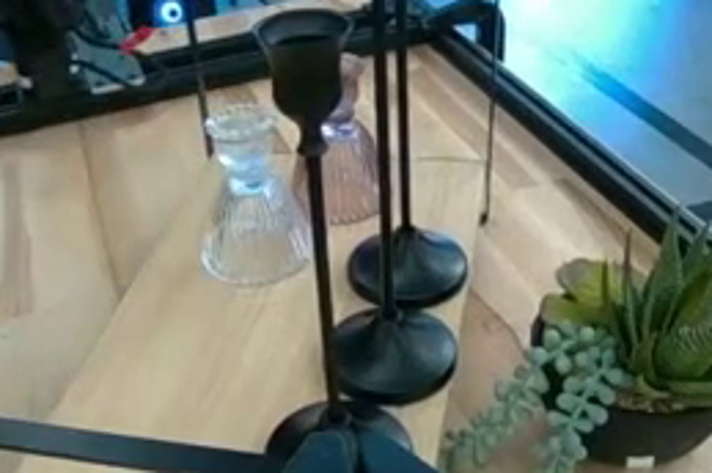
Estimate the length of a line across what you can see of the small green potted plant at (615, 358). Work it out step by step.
Actual size ≈ 10.9 cm
Opposite edges: (581, 258), (652, 463)
Apparent size = √((652 - 581)² + (463 - 258)²) = 217 px
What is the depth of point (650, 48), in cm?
274.3
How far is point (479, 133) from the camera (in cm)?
73.4
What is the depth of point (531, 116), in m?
0.725
